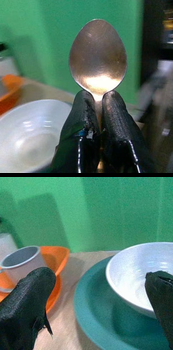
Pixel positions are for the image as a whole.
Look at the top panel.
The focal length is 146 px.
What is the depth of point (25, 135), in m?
0.275
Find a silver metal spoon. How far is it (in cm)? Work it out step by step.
Position in the image: (97, 53)
Opposite edges: (76, 82), (126, 53)
Apparent span = √((126 - 76)² + (82 - 53)²) = 58 px
Real span ≈ 4.3 cm
Depth = focal length × real span / apparent span = 146 × 4.3 / 58 = 10.8 cm
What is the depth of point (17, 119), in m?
0.280
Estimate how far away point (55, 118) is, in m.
0.281
